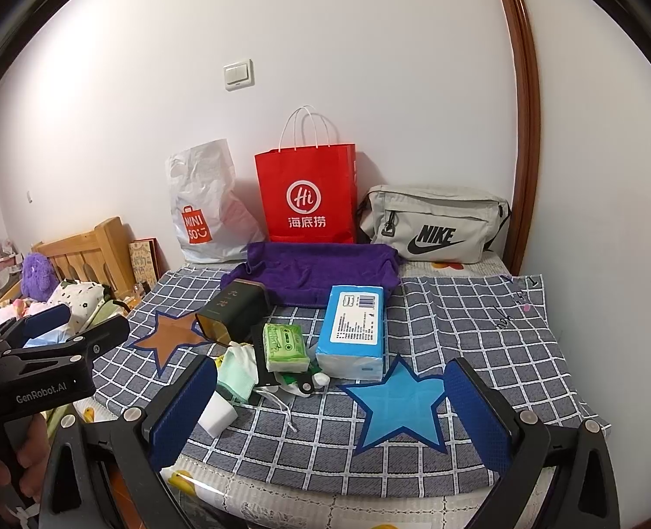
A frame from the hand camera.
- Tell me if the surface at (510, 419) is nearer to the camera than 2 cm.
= nope
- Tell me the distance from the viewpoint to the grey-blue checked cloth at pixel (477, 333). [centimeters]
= 39.2
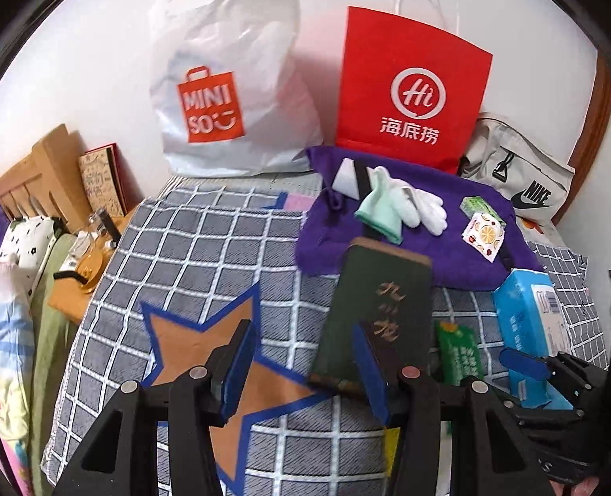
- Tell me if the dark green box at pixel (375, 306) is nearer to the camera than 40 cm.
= yep
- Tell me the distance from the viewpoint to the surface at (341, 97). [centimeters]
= 30.7
